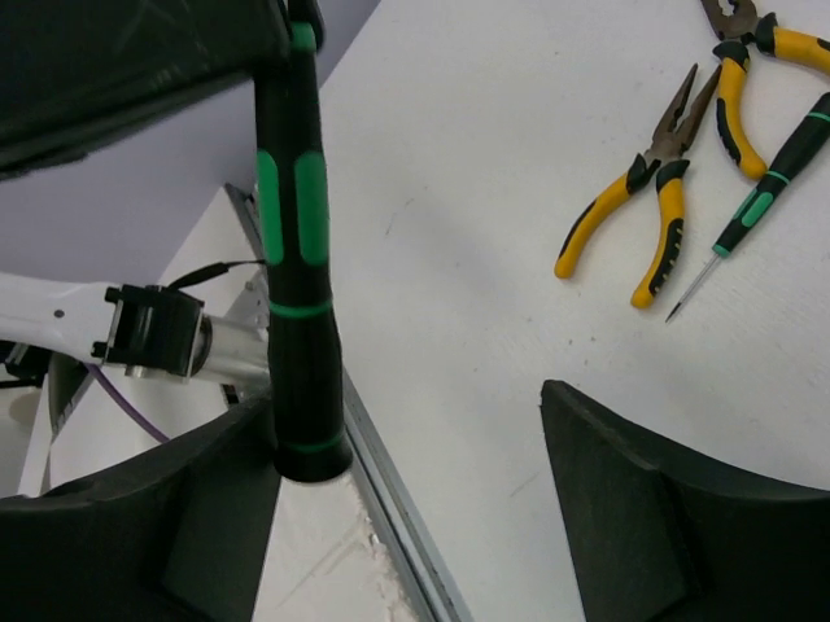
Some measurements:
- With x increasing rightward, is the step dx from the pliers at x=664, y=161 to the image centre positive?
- No
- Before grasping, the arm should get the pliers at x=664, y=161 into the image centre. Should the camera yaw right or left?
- Right
